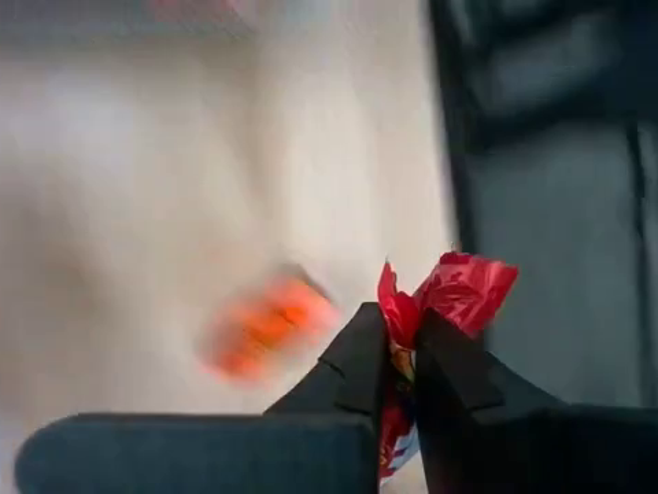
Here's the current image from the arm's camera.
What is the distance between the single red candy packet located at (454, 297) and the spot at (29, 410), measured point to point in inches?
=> 7.9
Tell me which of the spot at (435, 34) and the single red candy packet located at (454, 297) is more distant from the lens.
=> spot at (435, 34)
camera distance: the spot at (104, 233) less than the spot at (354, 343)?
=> no
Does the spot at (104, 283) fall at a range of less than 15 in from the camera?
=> yes
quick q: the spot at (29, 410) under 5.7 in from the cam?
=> no
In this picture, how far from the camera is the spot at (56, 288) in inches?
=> 8.0
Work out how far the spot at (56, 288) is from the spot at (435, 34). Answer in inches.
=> 9.7
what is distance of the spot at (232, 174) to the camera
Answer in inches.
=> 9.0
